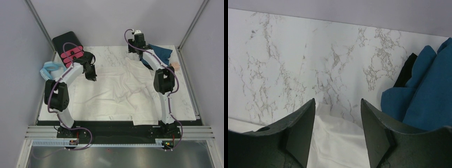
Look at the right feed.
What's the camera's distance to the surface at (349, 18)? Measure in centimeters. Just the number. 29.3
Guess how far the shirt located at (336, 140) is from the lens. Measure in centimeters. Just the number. 27.1
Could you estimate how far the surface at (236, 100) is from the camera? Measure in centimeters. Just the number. 29.0
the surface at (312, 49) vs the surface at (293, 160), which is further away surface at (312, 49)
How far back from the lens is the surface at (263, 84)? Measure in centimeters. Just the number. 29.2
